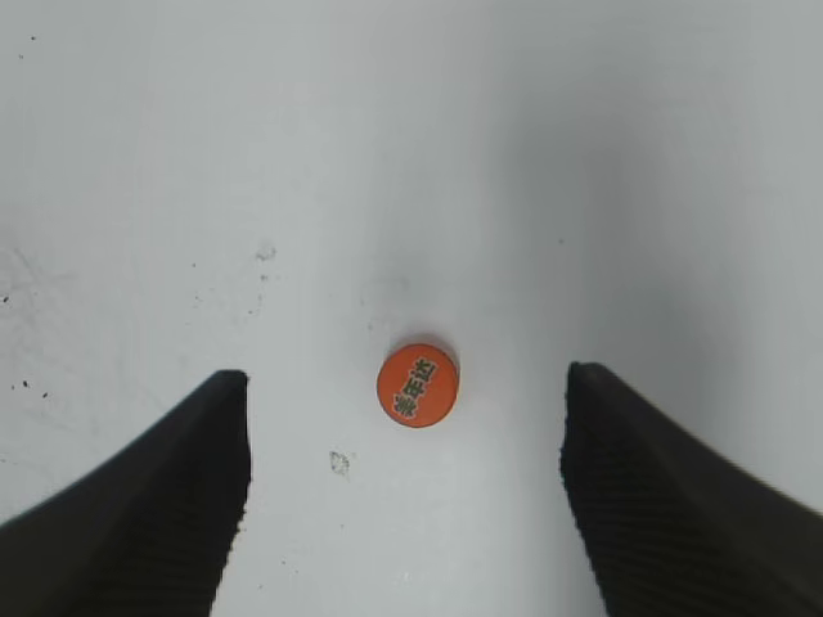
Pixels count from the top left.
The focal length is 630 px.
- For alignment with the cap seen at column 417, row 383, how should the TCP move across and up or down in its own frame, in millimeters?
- 4 mm right, 49 mm down
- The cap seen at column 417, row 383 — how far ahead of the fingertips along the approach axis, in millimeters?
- about 86 mm
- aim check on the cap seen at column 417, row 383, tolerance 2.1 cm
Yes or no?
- no
